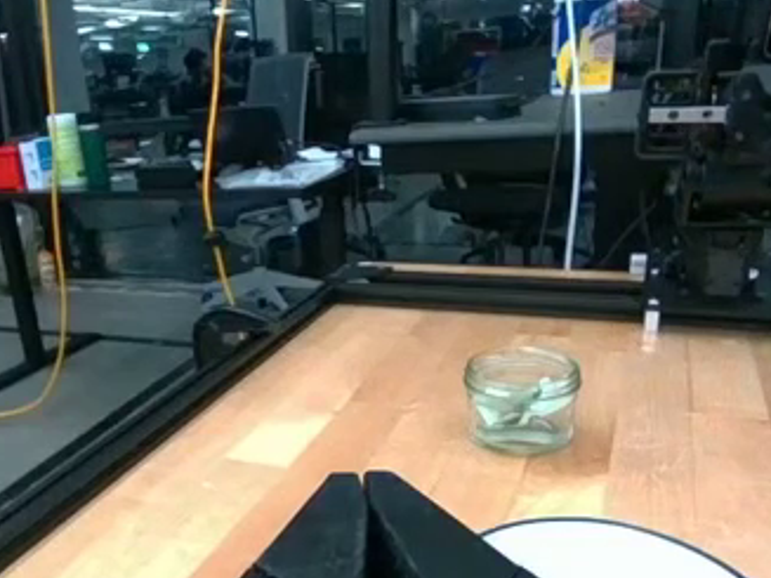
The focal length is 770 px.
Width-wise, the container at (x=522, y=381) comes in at 6cm.
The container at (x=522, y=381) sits 49cm from the camera.
